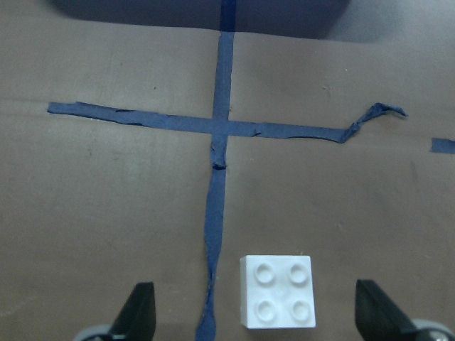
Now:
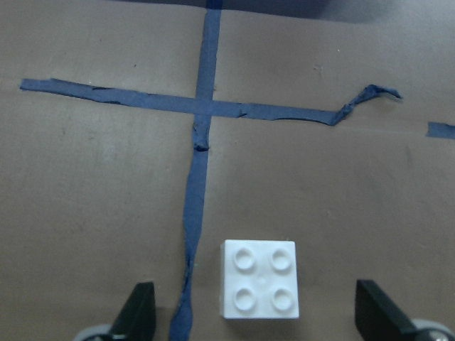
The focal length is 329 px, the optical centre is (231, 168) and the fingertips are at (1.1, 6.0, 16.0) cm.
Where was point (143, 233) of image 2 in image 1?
[167, 248]
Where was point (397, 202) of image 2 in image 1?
[404, 215]
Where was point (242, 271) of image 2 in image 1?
[262, 284]
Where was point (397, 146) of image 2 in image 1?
[403, 162]
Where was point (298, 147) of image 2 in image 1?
[310, 164]
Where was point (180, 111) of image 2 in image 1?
[199, 132]
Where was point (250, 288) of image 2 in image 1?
[271, 301]
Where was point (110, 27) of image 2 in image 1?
[130, 51]
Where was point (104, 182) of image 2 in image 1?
[129, 200]
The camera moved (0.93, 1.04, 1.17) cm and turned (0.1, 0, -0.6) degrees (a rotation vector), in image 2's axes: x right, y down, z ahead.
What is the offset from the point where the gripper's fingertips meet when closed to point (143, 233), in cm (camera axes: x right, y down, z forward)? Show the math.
Same point in image 1: (167, 248)
Lens distortion: small
Without the rotation = (167, 248) rotated by (-0.1, 0, 0.6) degrees = (166, 248)
Parallax in x = 166 - 143 = 23 px
Pixels from centre = 166 - 231 = -65 px
Depth = (focal length * move right - pixels from centre * move ahead) / parallax = (329 * 0.93 - (-65) * 1.17) / 23 = (305.97 - (-76.05)) / 23 = 382.02 / 23 = 16.6 cm
Right of the camera = (x - centre x) * depth / focal length = (143 - 231) * 16.6 / 329 = -4.4 cm
Down from the camera = (y - centre y) * depth / focal length = (233 - 168) * 16.6 / 329 = 3.3 cm
From the fingertips = (right, down, depth) - fingertips = (-4.4, 3.3, 16.6) - (1.1, 6.0, 16.0) = (-5.5, -2.7, 0.6) cm
Would closing now pinch that exact spot? no
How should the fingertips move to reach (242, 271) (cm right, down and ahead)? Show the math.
Same point in image 1: (262, 284)
Lens distortion: small
Without the rotation = (262, 284) rotated by (-0.1, 0, 0.6) degrees = (261, 285)
Parallax in x = 261 - 242 = 19 px
Pixels from centre = 261 - 231 = 30 px
Depth = (focal length * move right - pixels from centre * move ahead) / parallax = (329 * 0.93 - 30 * 1.17) / 19 = (305.97 - 35.1) / 19 = 270.87 / 19 = 14.3 cm
Right of the camera = (x - centre x) * depth / focal length = (242 - 231) * 14.3 / 329 = 0.5 cm
Down from the camera = (y - centre y) * depth / focal length = (271 - 168) * 14.3 / 329 = 4.5 cm
From the fingertips = (right, down, depth) - fingertips = (0.5, 4.5, 14.3) - (1.1, 6.0, 16.0) = (-0.6, -1.5, -1.7) cm
Would closing now pinch that exact spot? maybe
